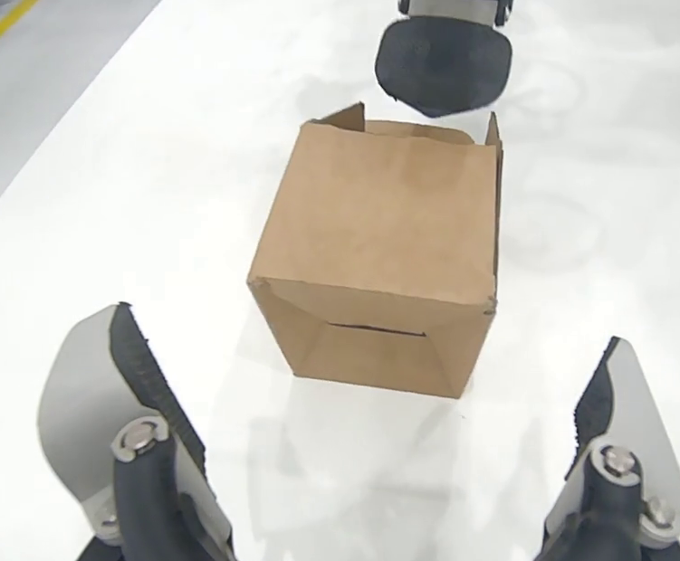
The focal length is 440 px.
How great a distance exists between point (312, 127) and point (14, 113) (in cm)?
172.7

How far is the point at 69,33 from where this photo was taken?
5.791 feet

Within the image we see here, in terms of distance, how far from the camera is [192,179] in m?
0.29

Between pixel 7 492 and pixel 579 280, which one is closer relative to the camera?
pixel 7 492

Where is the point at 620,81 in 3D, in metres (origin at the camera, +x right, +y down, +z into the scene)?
(0.222, -0.159, 0.331)

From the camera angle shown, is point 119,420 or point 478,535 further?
point 478,535

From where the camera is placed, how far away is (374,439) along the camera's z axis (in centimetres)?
18.8

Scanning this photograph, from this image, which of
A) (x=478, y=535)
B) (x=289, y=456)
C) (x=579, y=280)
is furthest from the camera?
(x=579, y=280)

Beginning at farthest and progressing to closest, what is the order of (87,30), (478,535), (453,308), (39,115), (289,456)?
(87,30) > (39,115) > (289,456) > (478,535) > (453,308)

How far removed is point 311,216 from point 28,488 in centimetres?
17.1

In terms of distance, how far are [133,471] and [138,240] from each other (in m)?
0.22

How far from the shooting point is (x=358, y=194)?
162 mm

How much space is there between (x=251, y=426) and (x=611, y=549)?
0.16 metres

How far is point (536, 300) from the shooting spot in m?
0.22

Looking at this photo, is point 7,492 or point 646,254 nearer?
point 7,492

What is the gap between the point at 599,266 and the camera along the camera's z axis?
0.765ft

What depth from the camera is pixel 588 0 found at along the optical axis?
40.4 centimetres

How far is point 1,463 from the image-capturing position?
0.20 meters

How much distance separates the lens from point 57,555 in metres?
0.17

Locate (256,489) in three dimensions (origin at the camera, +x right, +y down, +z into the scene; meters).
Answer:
(-0.036, 0.088, 0.179)

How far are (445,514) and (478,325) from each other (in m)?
0.09

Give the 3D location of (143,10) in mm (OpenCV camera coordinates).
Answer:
(-755, -1040, 1797)

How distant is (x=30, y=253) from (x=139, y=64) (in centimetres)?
19.2
